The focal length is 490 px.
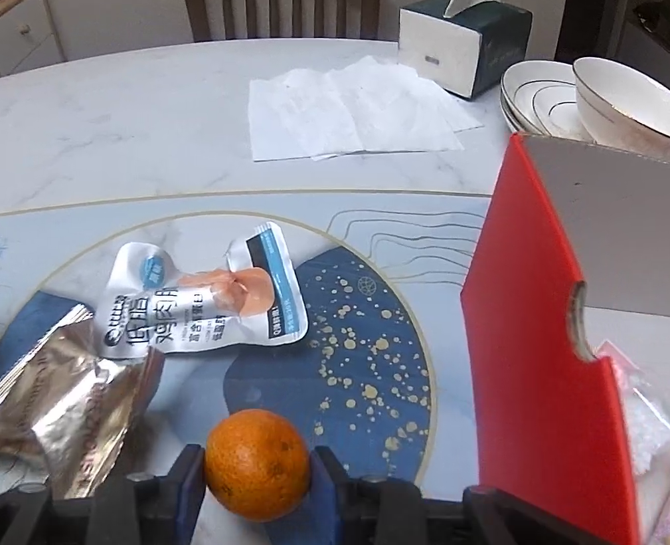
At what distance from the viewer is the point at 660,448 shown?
0.179 meters

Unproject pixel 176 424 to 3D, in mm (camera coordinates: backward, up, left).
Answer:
(-216, -71, 74)

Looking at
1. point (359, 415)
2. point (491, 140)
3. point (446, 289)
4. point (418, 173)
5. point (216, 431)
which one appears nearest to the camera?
point (216, 431)

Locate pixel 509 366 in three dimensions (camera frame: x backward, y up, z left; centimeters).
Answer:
(-19.2, -3.6, -7.3)

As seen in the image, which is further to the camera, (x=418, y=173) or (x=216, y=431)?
(x=418, y=173)

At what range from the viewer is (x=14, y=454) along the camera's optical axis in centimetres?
19.6

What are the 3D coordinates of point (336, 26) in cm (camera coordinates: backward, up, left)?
(-106.3, 57.9, -2.3)

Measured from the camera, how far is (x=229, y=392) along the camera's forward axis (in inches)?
9.08

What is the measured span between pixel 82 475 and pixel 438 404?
166 mm

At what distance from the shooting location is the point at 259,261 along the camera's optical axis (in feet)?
0.864

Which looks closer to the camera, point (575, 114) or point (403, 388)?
point (403, 388)

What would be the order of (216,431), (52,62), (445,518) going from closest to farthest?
(445,518) < (216,431) < (52,62)

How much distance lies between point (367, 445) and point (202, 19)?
1.129 meters

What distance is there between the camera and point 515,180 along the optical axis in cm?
19.5

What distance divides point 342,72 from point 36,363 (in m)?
0.386

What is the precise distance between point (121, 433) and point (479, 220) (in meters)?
0.257

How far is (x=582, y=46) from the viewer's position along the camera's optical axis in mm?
2590

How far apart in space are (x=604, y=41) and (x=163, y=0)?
8.711 feet

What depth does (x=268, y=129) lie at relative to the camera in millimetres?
391

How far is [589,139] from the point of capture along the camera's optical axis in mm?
349

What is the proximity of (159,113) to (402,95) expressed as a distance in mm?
220

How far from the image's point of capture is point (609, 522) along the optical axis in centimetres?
9.9

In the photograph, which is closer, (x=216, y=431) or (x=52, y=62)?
(x=216, y=431)
